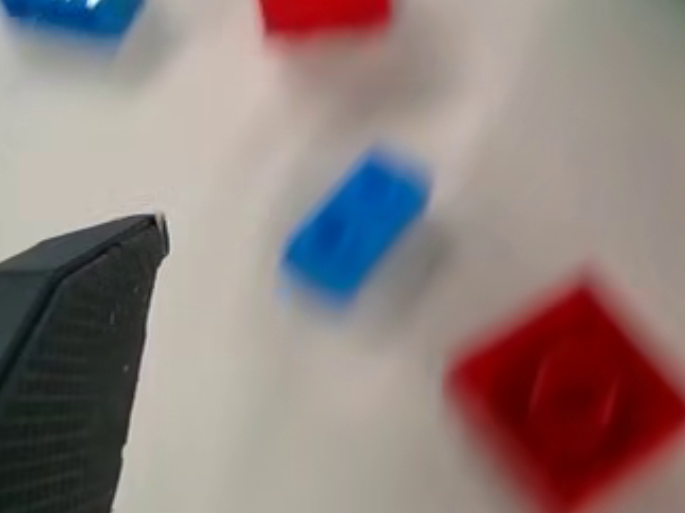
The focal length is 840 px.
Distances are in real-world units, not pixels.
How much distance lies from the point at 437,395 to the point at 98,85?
11.6 cm

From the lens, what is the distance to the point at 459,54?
0.679 ft

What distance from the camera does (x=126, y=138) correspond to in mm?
202

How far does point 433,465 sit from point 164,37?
0.130m

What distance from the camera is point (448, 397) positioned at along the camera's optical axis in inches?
6.35

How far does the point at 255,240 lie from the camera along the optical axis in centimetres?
18.4

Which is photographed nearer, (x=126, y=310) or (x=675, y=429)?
(x=126, y=310)

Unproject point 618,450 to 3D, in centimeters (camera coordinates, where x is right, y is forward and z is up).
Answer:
(4.5, 13.5, -3.1)

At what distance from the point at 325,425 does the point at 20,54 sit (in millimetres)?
130

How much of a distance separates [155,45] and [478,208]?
96 mm

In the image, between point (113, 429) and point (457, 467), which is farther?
point (457, 467)

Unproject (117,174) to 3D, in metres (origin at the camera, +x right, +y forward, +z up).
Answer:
(-0.051, 0.197, 0.019)

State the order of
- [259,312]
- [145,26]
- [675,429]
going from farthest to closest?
[145,26], [259,312], [675,429]

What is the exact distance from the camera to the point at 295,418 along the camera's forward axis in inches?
6.39

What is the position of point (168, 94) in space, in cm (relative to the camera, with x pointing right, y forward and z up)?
(-4.2, 20.8, 4.0)

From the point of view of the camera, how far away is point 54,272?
80 millimetres

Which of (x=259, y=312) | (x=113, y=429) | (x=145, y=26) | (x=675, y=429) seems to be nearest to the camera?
(x=113, y=429)

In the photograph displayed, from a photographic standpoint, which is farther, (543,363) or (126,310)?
(543,363)

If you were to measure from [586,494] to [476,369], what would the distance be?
0.027 m

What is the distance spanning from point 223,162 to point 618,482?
0.111m

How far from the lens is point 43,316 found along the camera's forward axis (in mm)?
74

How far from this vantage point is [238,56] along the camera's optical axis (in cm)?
21.3

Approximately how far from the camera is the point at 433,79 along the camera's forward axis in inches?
8.02
